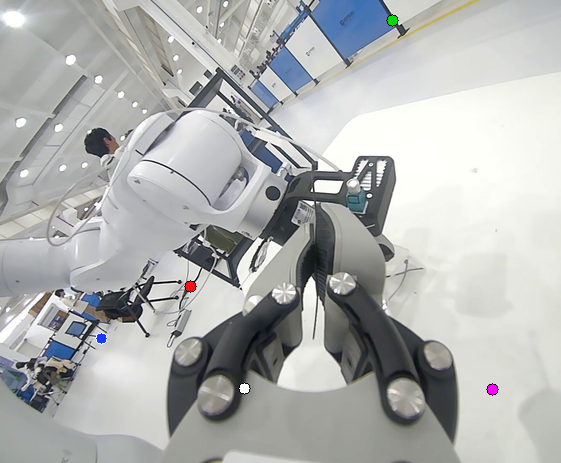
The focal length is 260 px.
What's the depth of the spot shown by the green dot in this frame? 3.07 metres
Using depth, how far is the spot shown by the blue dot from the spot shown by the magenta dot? 6.34 metres
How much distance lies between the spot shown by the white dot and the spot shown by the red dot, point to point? 4.00 metres
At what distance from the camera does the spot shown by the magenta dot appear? 0.18 metres
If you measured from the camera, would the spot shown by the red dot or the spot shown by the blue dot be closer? the spot shown by the red dot
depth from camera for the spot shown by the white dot 0.07 metres
